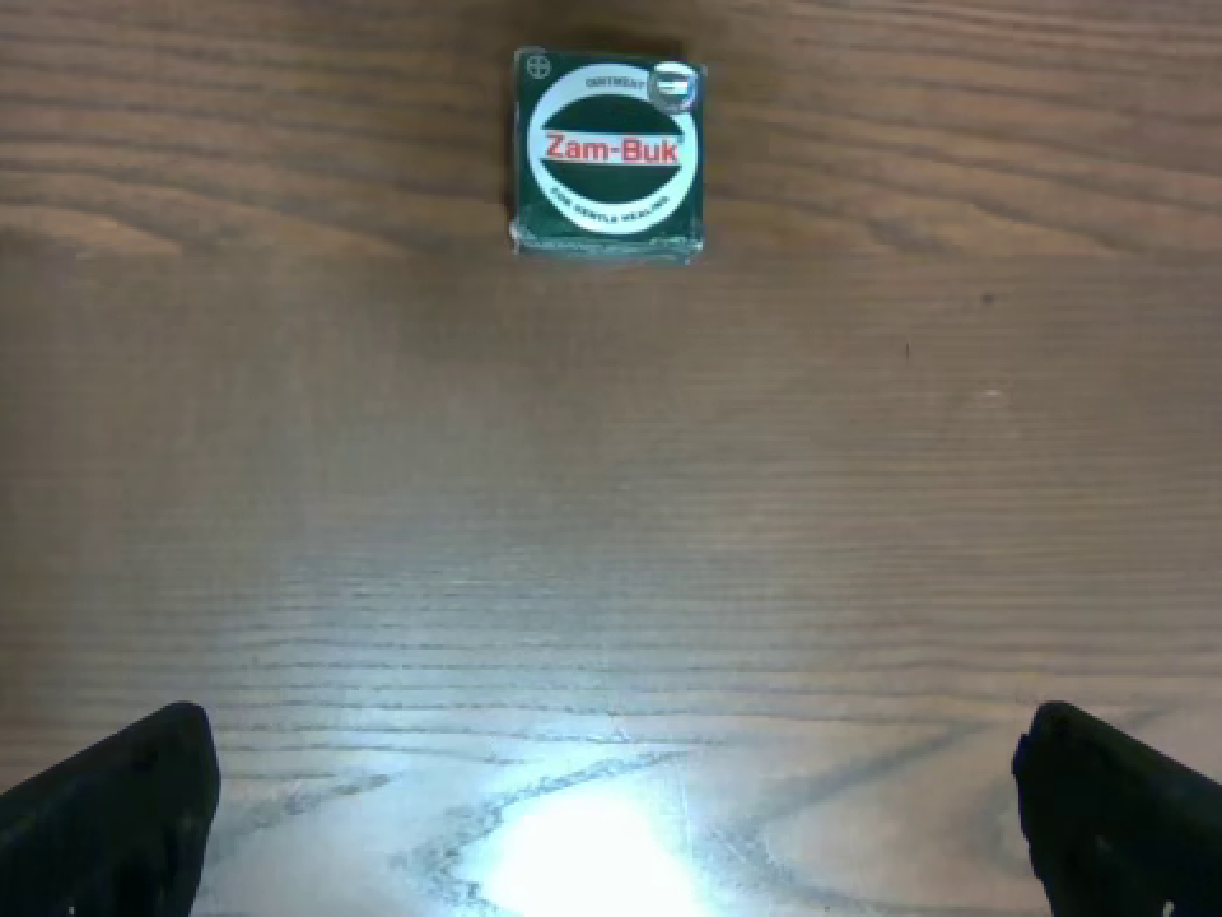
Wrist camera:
(1) Does the width of the green Zam-Buk box at (609, 110) exceed 4 inches? True or false?
Solution: False.
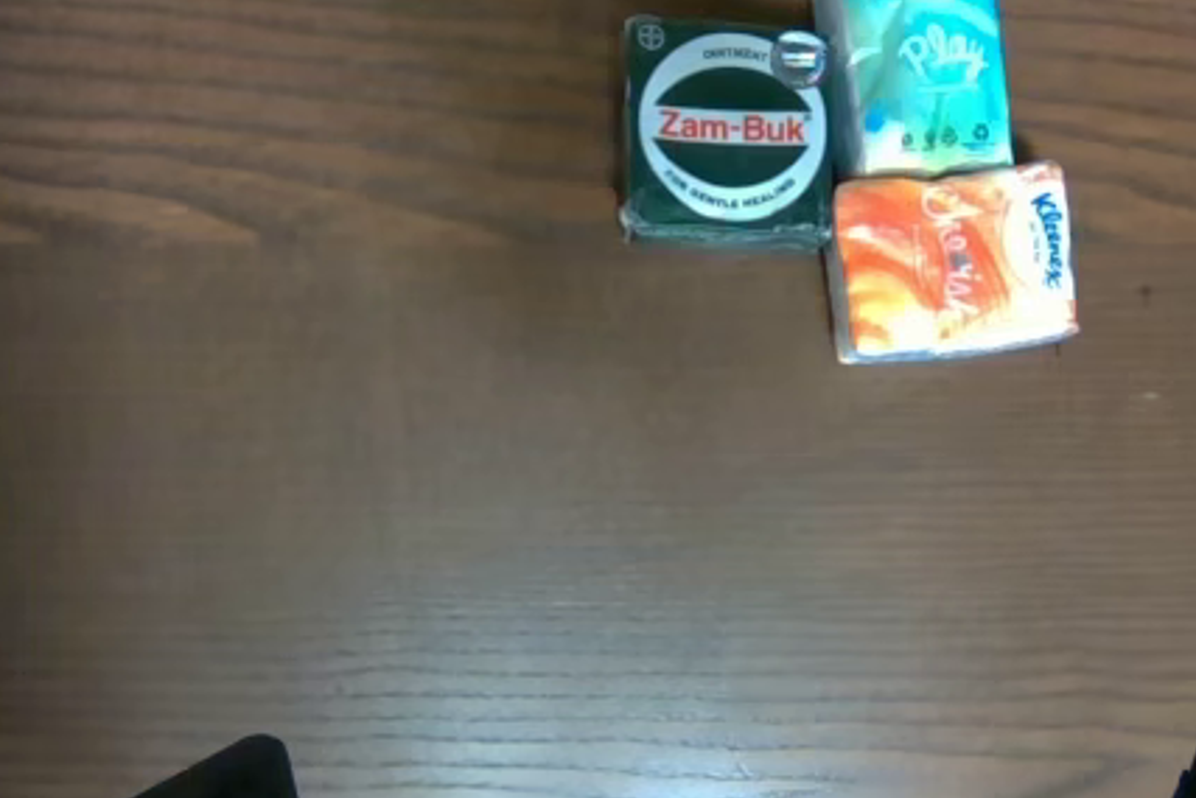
(2) Does the width of the green Zam-Buk tin at (729, 149) exceed 6 inches? True or false?
Solution: False.
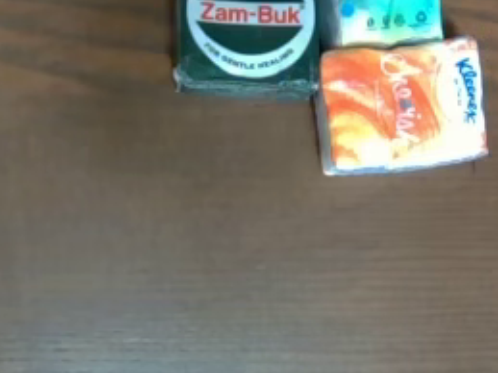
(3) Does the width of the orange tissue packet at (402, 95) exceed 4.8 inches? True or false?
Solution: False.
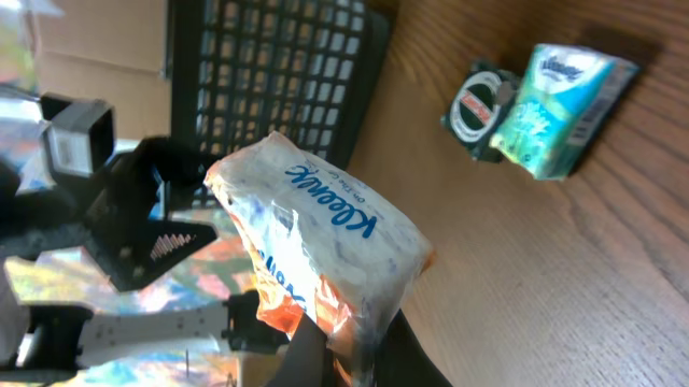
(4) Does the width of the pale green packet at (577, 79) exceed 0.8 inches? True or false?
Solution: True.
